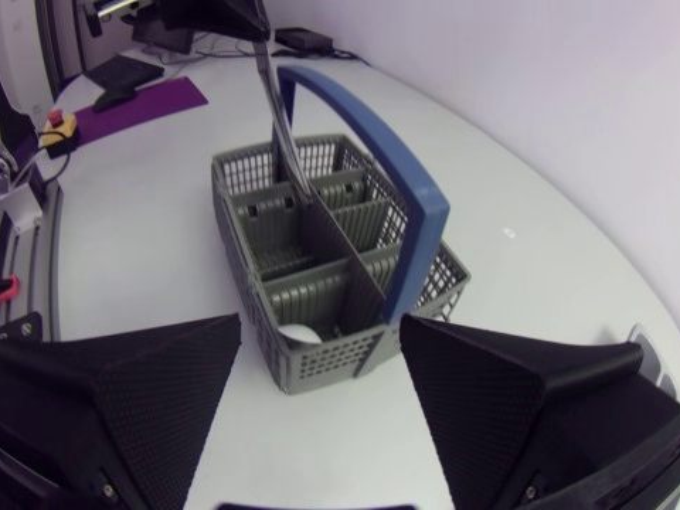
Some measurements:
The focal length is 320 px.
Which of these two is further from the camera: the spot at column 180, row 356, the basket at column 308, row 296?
The basket at column 308, row 296
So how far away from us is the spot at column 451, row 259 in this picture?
Roughly 24.3 centimetres
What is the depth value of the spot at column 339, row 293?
Roughly 25.8 centimetres
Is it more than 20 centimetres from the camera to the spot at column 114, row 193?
Yes
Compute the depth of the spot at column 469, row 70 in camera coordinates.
Roughly 65.2 centimetres
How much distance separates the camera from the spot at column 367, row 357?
Roughly 23.9 centimetres
